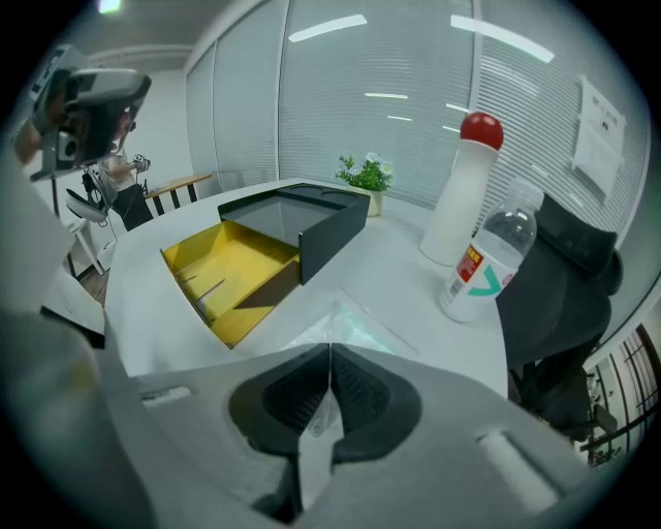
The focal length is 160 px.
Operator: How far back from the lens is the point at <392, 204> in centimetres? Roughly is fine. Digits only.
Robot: 62
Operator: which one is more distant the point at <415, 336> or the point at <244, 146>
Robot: point at <244, 146>
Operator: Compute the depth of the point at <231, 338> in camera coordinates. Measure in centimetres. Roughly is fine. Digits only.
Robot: 13
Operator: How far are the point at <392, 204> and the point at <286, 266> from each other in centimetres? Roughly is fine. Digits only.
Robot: 61
